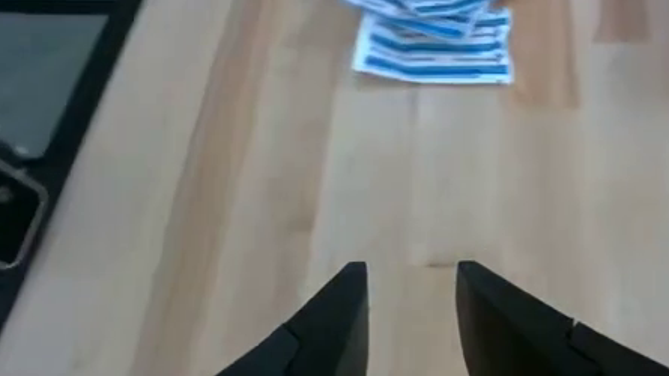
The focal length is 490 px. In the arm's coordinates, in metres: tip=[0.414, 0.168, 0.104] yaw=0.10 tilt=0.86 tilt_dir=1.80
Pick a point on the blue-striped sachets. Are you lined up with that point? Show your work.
Blue-striped sachets: pixel (427, 0)
Going straight down, the gripper lands at: (439, 373)
Gap right in the image: about 0.004 m
Gap up in the image: about 0.211 m
Image right, in the arm's axes = (cos(yaw), sin(yaw)) = (cos(0.10), sin(0.10)) = (0.995, 0.100)
Image up, in the arm's axes = (-sin(yaw), cos(yaw)) = (-0.100, 0.995)
Move = gap right * image right + gap up * image up = 0.004 * (0.995, 0.100) + 0.211 * (-0.100, 0.995) = (-0.017, 0.210) m
Goal = tip + move = (0.414, 0.168) + (-0.017, 0.210) = (0.397, 0.378) m
Distance to move = sqrt((-0.017)^2 + 0.210^2) = 0.211 m
Lined up (within 0.02 m)? 0.211 >= 0.02, so no
